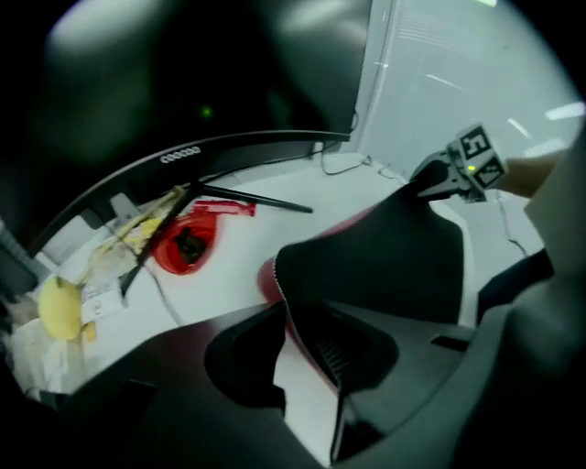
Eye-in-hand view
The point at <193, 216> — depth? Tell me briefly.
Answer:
Around 18.1 cm.
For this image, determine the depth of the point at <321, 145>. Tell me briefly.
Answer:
About 42.4 cm.
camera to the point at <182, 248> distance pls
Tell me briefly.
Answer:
Depth: 14.8 cm.
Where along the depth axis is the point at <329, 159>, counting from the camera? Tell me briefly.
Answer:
47.9 cm.
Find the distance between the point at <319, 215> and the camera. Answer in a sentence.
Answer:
I'd estimate 25.0 cm.
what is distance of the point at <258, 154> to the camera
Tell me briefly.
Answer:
32.5 cm, roughly.
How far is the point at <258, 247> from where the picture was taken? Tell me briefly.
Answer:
18.7 cm, roughly.
